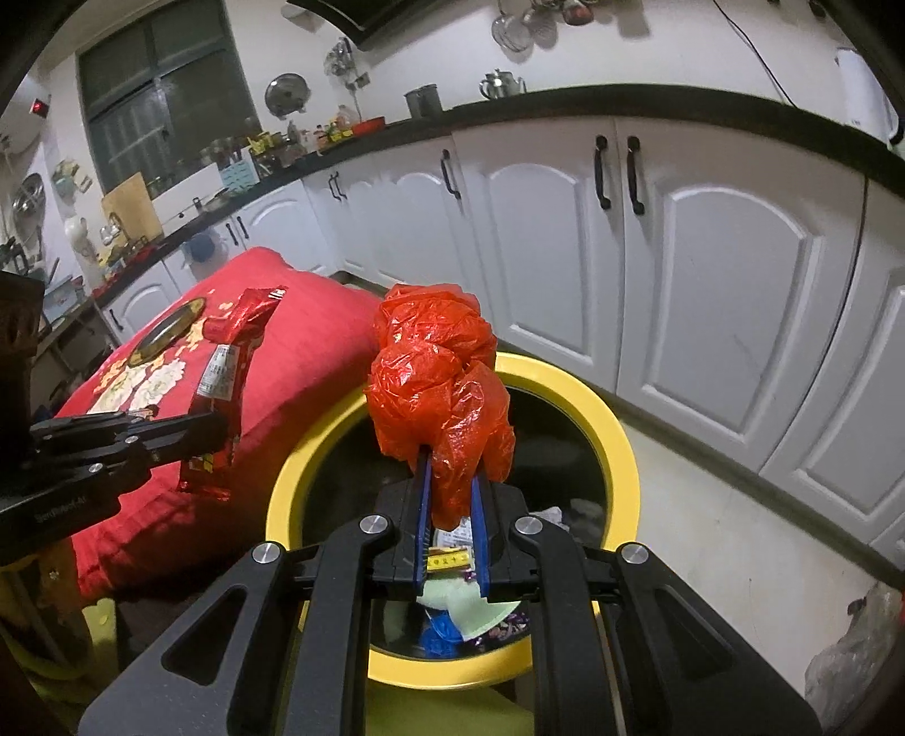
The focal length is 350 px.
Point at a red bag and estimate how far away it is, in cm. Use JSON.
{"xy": [435, 389], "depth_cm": 11.9}
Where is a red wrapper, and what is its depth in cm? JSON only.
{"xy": [237, 333], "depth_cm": 14.2}
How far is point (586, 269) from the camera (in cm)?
60.4
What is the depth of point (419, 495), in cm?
9.0
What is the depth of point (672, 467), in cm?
61.6
